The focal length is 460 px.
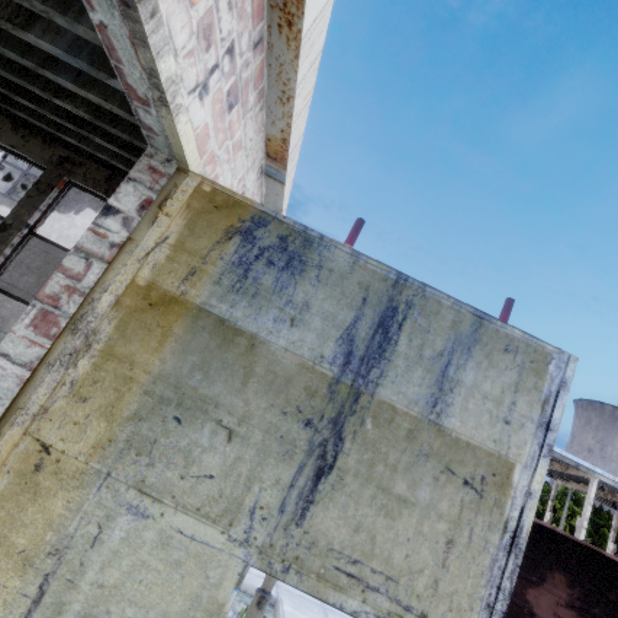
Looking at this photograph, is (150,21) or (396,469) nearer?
(150,21)

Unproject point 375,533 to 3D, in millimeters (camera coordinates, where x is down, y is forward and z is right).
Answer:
(1174, 2582, 372)

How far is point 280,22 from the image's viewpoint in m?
2.83

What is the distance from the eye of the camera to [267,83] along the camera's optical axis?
3.50 m

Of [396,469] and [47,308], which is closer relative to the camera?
[396,469]

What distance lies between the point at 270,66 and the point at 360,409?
8.16ft

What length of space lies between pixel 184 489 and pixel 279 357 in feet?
2.66

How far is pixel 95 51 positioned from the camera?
3777 millimetres

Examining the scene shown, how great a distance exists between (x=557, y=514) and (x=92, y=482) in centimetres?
7090

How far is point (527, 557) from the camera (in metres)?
11.2

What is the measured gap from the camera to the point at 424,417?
270cm

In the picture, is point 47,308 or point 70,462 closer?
point 70,462

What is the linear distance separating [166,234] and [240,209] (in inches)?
18.2

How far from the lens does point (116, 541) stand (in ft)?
8.46

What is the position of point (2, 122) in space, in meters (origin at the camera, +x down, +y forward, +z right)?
(-2.46, 6.34, -3.92)

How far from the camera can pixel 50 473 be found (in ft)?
8.68

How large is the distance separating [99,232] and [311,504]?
6.52 feet

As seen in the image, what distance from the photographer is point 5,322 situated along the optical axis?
15603mm

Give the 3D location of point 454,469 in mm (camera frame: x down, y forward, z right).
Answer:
(892, 2644, 839)

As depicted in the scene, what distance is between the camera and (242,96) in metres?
3.21

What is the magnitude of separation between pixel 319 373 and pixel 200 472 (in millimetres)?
795

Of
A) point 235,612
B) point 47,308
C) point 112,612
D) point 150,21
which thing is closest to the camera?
point 150,21

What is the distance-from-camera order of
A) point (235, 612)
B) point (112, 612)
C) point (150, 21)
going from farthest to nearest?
point (235, 612) → point (112, 612) → point (150, 21)
